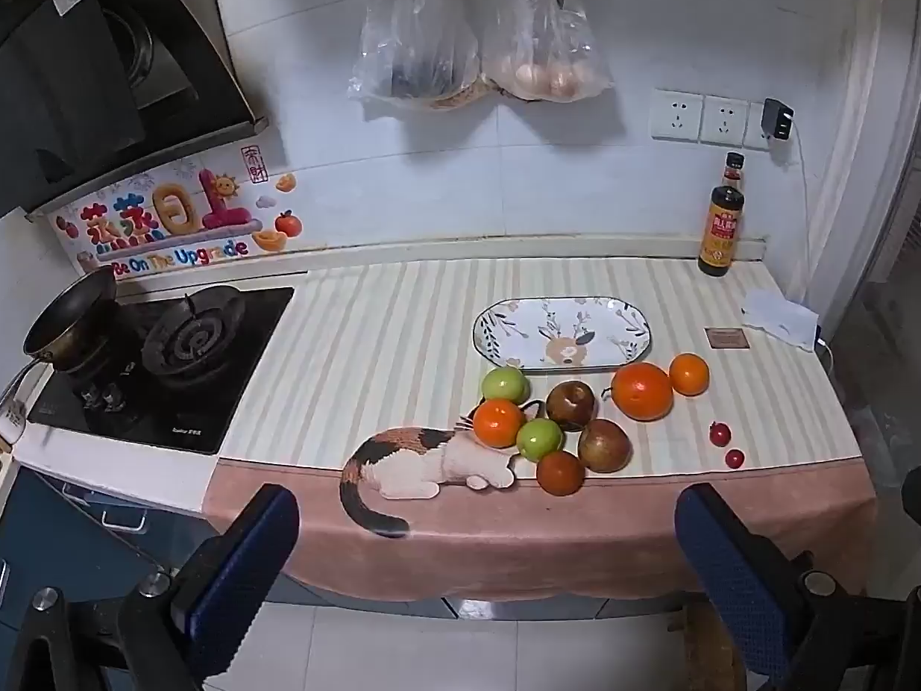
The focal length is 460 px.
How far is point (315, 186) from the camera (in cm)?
79.6
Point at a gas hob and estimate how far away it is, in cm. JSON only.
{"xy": [185, 354], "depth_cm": 73.3}
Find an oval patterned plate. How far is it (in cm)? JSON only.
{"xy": [561, 335], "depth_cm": 71.5}
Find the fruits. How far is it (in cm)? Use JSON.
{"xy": [558, 417], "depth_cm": 57.9}
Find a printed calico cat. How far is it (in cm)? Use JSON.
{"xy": [409, 469], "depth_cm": 57.2}
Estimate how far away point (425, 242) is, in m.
0.876
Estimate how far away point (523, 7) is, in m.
0.482
